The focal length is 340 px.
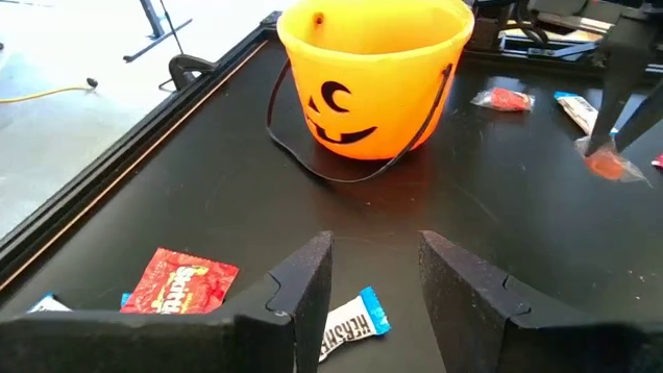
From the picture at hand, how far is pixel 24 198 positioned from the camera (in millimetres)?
1578

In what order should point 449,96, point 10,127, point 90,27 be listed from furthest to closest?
point 90,27 → point 10,127 → point 449,96

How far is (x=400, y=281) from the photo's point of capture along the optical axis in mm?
277

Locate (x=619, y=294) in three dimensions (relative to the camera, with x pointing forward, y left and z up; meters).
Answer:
(0.257, -0.224, -0.084)

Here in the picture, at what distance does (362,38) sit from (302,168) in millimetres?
170

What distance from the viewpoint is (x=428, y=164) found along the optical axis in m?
0.366

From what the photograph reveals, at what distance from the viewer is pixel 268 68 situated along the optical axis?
1.736ft

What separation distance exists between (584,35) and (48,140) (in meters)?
2.393

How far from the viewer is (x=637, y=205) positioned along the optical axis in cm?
31.1

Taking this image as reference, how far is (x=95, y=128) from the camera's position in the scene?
191.7 cm

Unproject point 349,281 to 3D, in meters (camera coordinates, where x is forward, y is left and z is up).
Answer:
(0.279, -0.015, -0.079)

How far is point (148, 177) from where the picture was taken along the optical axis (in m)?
0.380

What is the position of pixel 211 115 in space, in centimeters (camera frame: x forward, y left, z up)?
(45.3, 16.1, 9.6)

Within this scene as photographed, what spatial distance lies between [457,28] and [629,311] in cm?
27.3

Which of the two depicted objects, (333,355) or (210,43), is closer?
(333,355)

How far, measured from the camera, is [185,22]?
286.8cm

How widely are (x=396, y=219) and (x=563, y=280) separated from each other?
14.3cm

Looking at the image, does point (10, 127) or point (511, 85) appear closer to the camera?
point (511, 85)

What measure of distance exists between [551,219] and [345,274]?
0.650ft

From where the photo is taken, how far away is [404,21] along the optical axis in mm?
373

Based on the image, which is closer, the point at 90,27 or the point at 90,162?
the point at 90,162

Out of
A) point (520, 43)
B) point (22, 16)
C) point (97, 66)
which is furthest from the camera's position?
point (22, 16)

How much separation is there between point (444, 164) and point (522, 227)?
0.101 meters
